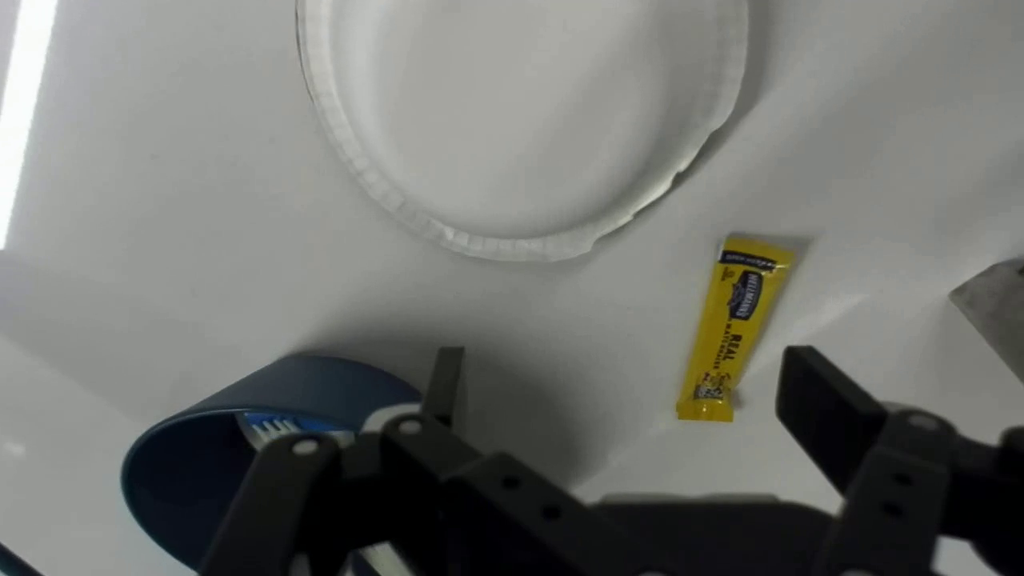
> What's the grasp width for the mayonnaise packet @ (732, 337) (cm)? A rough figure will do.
3 cm.
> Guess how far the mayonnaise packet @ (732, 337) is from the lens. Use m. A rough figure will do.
0.27 m.
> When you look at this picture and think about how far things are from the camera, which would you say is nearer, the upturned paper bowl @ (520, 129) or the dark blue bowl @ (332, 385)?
The upturned paper bowl.
